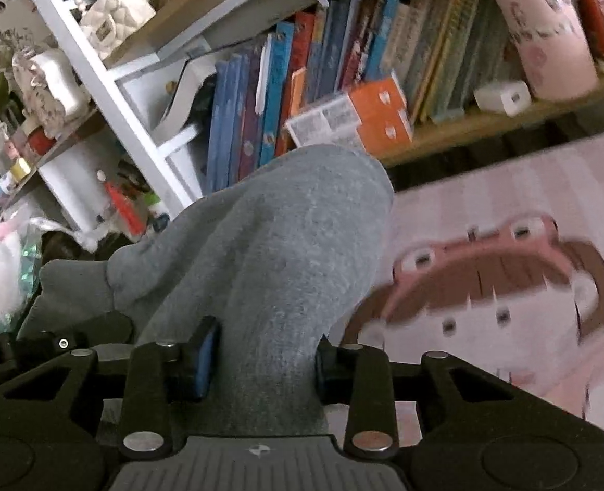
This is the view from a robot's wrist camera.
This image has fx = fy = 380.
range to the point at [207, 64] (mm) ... 499
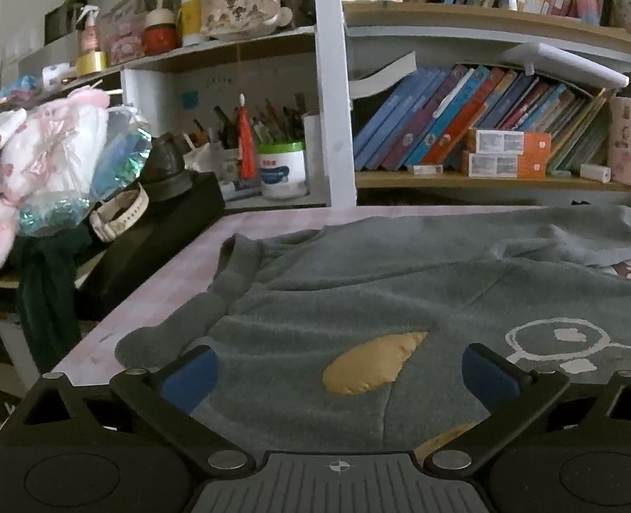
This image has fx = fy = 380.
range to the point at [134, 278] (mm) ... 396
